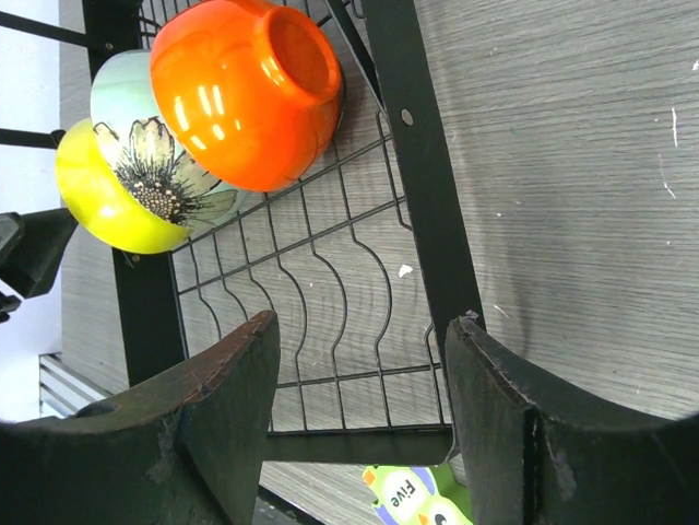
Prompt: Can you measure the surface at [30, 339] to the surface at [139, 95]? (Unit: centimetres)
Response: My estimate is 63 centimetres.

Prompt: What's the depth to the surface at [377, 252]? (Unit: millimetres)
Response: Looks like 298 millimetres.

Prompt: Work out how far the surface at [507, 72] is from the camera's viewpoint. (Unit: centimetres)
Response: The camera is 24 centimetres from the surface at [507, 72].

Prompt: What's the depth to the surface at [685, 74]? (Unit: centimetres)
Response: Approximately 19 centimetres.

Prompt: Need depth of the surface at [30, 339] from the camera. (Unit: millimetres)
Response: Estimated at 733 millimetres.

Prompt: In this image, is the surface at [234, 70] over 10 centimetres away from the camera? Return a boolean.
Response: True

